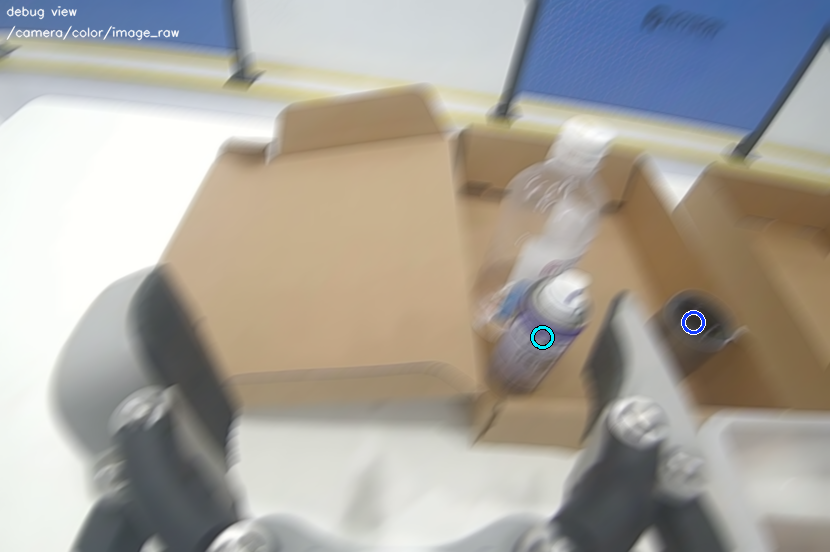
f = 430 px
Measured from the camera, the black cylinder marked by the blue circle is 0.32m away.
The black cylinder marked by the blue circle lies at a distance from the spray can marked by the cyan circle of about 0.15m.
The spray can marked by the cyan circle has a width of 0.04m.
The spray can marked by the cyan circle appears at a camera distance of 0.27m.
